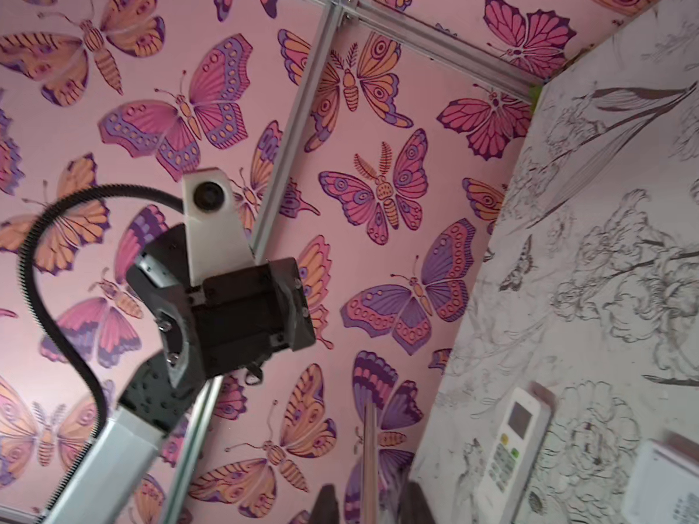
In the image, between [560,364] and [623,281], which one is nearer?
[623,281]

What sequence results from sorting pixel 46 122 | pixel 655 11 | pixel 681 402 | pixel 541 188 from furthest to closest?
pixel 46 122 → pixel 541 188 → pixel 655 11 → pixel 681 402

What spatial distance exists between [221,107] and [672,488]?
762 mm

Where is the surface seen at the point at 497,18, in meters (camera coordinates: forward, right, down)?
(0.629, 0.234, -0.358)

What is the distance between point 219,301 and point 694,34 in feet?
1.591

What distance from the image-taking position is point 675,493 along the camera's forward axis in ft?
0.744

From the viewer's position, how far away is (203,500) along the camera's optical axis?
741 mm

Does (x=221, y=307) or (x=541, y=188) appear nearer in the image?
(x=221, y=307)

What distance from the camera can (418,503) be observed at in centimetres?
7.6

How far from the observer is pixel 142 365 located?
1.200 ft

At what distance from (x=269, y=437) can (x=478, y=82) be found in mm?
742

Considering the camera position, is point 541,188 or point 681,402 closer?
point 681,402

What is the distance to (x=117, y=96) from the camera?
721mm

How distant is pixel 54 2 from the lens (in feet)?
2.342

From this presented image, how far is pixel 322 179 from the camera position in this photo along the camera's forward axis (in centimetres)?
73.7

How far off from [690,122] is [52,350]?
954 millimetres

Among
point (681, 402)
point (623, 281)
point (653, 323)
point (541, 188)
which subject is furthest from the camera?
point (541, 188)

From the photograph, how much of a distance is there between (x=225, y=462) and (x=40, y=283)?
0.447 meters

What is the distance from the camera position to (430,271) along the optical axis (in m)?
0.751

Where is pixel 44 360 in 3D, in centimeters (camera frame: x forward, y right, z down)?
(72.8, -54.5, 16.7)

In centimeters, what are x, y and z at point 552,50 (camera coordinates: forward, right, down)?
(64.4, 33.3, -32.2)

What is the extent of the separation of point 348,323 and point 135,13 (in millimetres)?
625

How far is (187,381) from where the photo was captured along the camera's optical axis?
26.3 cm
